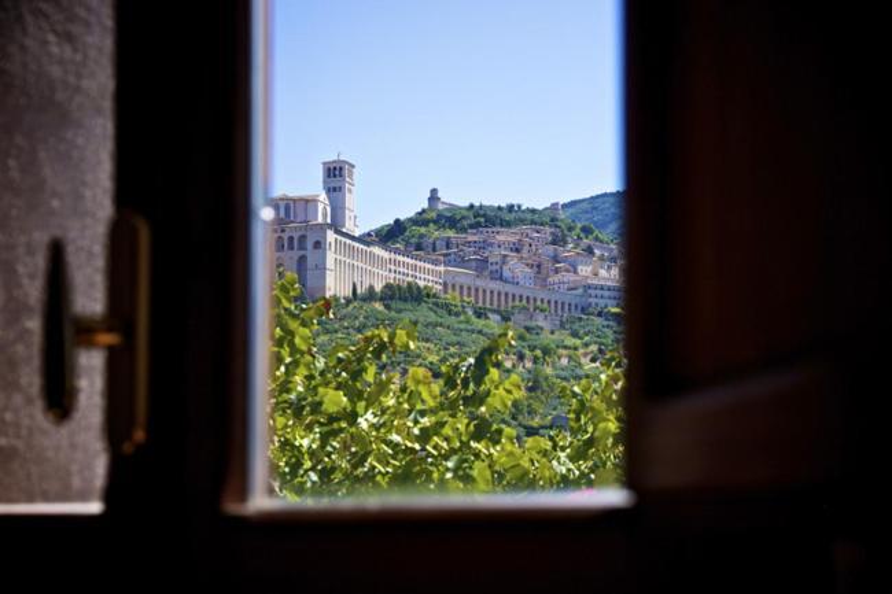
Taking its longest dimension, the brass latch measures about 0.17 metres.
From where the picture was taken, the brass latch is about 1.38 metres away.
